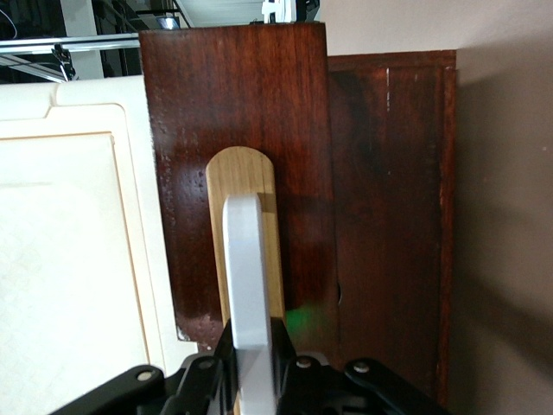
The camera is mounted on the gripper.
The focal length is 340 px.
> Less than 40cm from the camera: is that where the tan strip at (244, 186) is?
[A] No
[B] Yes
B
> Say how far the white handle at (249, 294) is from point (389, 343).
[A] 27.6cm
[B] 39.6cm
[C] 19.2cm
C
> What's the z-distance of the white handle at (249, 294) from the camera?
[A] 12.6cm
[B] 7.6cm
A
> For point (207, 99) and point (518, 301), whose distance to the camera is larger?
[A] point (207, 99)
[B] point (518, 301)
B
